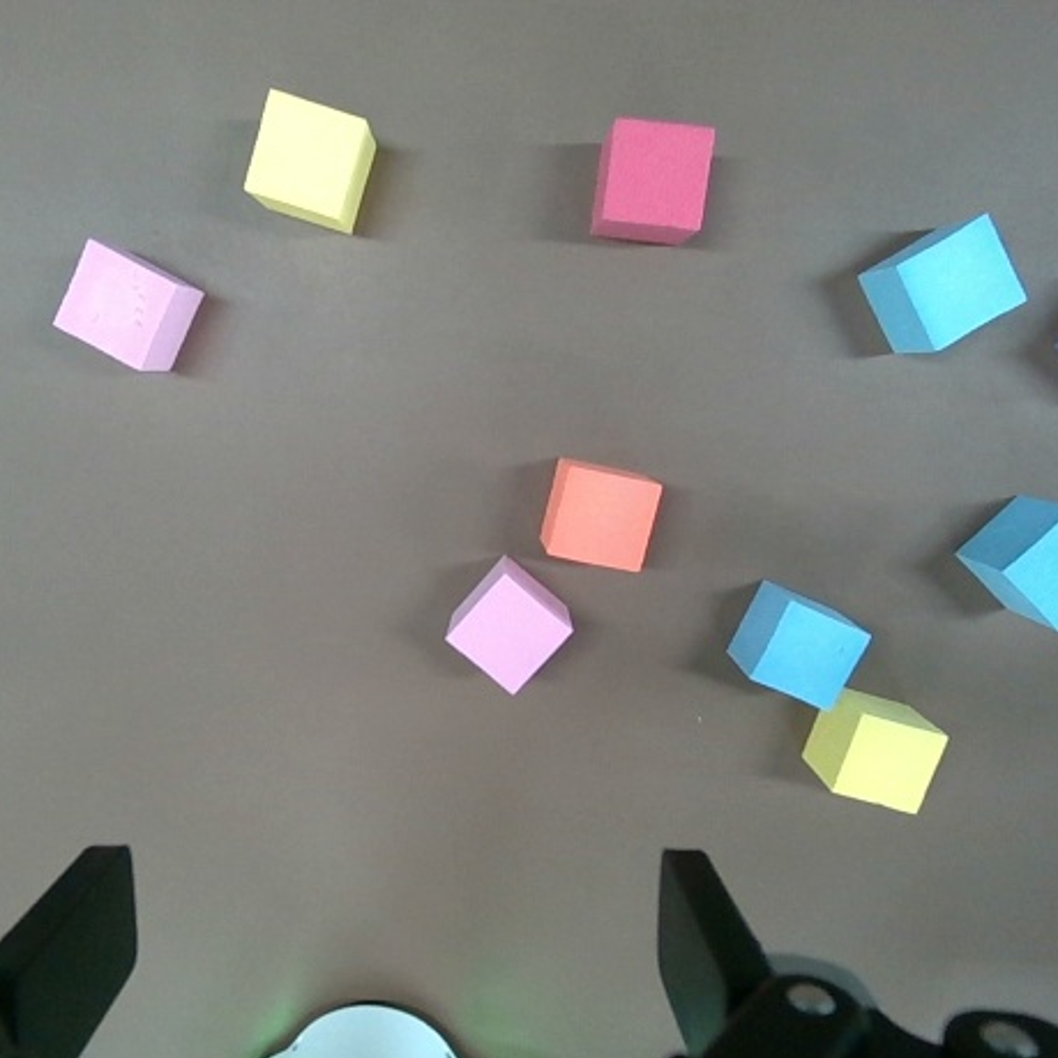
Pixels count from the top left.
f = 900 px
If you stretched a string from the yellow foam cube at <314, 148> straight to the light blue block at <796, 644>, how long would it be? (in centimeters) 44.1
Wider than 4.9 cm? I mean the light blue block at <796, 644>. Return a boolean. true
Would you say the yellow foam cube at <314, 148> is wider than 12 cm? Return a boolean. false
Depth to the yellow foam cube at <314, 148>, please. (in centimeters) 53.8
